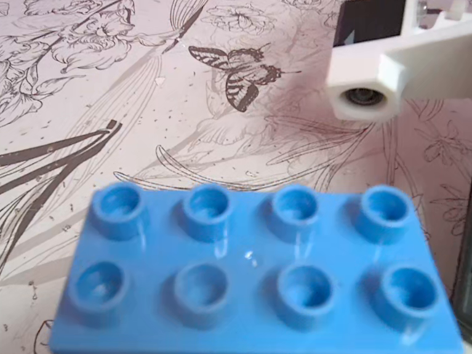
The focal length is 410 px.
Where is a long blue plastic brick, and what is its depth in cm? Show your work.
Position in the image: (234, 296)
Edge pixels: (65, 291), (445, 294)
Size in the image = √((445 − 65)² + (294 − 291)²) = 380 px
Physical size ≈ 6.0 cm
Depth = focal length × physical size / size in the image = 410 × 6.0 / 380 = 6.5 cm
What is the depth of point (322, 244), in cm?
7.5
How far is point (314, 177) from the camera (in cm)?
22.9
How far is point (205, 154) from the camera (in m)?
0.24
